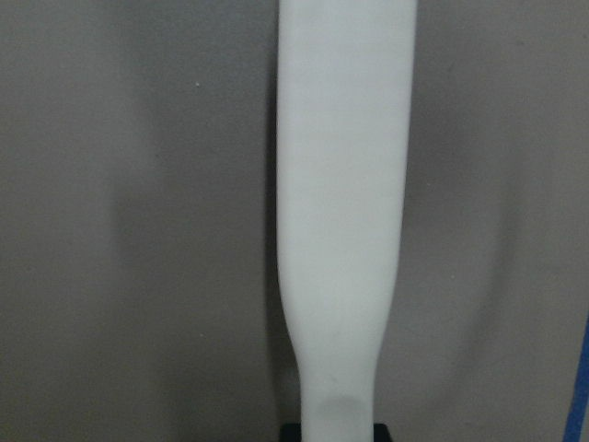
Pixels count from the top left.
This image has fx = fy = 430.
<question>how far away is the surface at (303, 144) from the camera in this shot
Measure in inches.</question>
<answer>4.3 inches.</answer>
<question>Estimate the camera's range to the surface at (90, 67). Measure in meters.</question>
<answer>0.175 meters.</answer>
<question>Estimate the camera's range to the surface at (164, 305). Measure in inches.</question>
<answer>7.9 inches.</answer>
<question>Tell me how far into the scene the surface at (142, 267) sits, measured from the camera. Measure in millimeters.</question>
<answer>195 millimeters.</answer>
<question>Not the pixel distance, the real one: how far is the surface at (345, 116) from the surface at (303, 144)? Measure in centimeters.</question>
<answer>1.3 centimeters.</answer>
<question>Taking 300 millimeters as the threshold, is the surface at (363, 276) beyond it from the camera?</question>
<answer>No.</answer>
